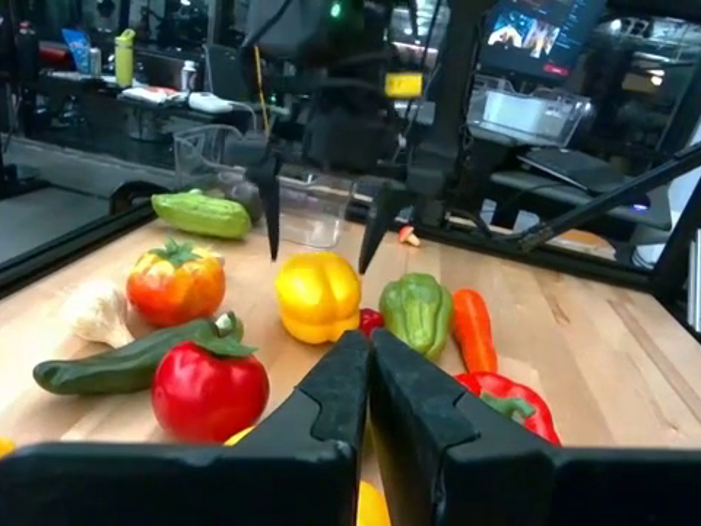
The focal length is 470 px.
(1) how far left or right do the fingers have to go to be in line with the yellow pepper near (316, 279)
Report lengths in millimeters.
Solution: 17mm to the left.
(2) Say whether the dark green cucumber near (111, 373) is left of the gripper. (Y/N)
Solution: Y.
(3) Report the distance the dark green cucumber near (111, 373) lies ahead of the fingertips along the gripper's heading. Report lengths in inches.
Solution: Approx. 6.9in.
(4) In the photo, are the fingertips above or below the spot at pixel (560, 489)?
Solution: Above.
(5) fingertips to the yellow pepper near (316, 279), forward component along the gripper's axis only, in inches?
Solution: Roughly 11.2in.
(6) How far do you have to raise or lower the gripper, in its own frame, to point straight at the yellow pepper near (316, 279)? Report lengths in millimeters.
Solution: 94mm down.
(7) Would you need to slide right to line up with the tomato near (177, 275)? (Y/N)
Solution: N.
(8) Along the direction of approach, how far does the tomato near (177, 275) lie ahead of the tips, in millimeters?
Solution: Roughly 267mm.
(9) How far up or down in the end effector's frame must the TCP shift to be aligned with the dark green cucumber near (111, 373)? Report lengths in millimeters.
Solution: 119mm down.
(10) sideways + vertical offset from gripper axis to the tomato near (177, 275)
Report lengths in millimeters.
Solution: 131mm to the left / 83mm down.
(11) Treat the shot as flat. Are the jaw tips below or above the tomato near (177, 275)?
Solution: Below.
